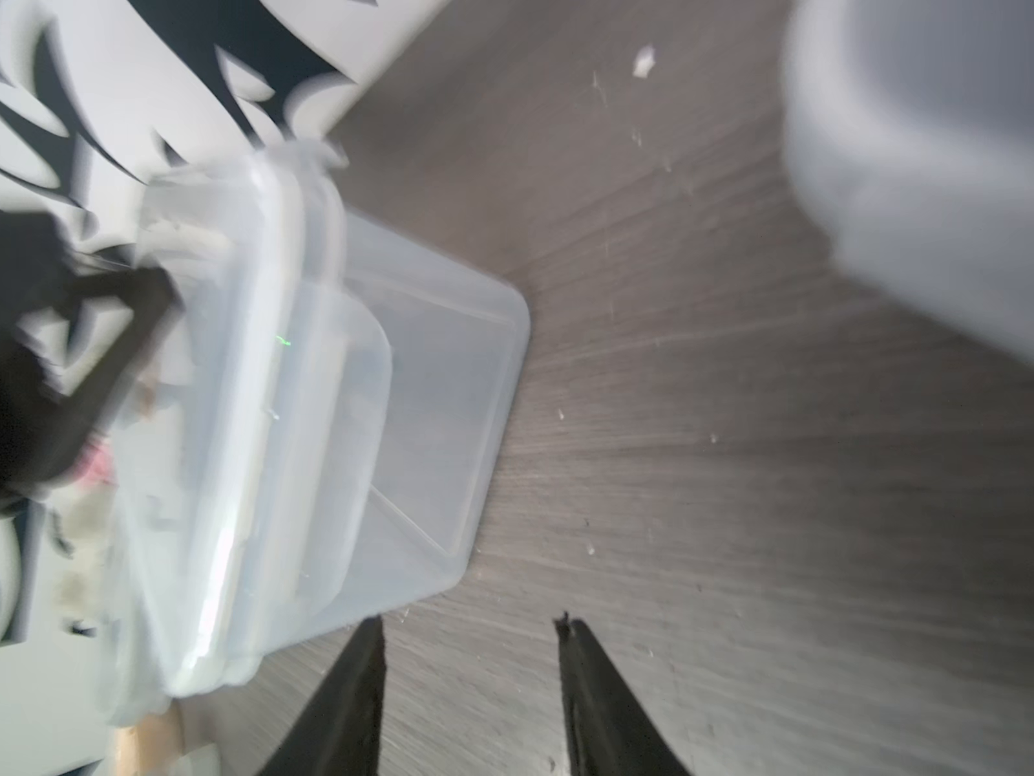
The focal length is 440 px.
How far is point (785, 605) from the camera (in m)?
0.116
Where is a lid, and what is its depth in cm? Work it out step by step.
Position in the image: (246, 432)
Endpoints: (211, 689), (286, 147)
Size in pixels = sqrt((286 - 211)**2 + (689 - 147)**2) = 547 px
True size ~ 14.5 cm
Distance from the camera = focal length * true size / size in pixels = 440 * 14.5 / 547 = 11.7 cm
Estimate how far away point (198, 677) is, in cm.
12.5
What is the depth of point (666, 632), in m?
0.137
